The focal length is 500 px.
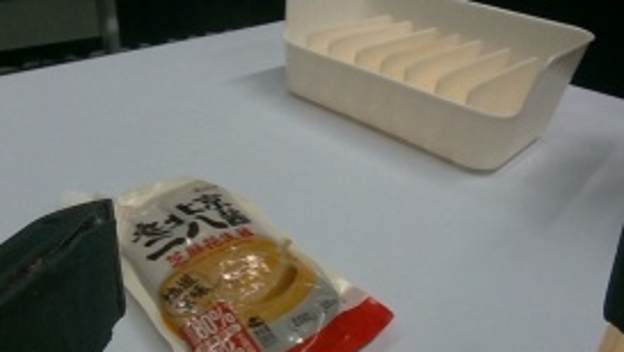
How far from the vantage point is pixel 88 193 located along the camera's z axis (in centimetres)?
30.7

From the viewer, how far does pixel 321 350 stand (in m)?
0.21

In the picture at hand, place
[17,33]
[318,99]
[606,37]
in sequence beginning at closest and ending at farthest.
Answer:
[318,99] → [606,37] → [17,33]

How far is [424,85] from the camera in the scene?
38.9 cm

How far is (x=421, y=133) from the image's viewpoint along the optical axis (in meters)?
0.38

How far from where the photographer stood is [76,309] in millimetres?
72

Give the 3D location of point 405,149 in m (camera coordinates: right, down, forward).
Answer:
(0.075, -0.021, 0.397)

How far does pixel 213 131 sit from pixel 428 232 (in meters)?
0.19

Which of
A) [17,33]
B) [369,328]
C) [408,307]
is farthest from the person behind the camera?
[17,33]

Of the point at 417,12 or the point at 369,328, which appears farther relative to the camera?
the point at 417,12

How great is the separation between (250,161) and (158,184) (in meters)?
0.08

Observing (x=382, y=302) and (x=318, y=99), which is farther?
(x=318, y=99)

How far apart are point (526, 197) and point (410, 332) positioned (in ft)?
0.56

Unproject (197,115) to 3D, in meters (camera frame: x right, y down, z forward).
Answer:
(-0.094, -0.050, 0.416)

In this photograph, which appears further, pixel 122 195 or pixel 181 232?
pixel 122 195

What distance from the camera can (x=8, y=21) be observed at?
5.147 feet

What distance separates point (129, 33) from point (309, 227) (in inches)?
92.41

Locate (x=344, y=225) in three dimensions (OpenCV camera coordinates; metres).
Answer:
(0.020, 0.030, 0.301)

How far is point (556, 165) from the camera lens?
39.8 cm

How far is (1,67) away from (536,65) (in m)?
2.09

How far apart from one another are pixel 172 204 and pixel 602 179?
0.32 metres

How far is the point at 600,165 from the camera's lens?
40.5cm

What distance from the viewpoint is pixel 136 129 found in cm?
38.7
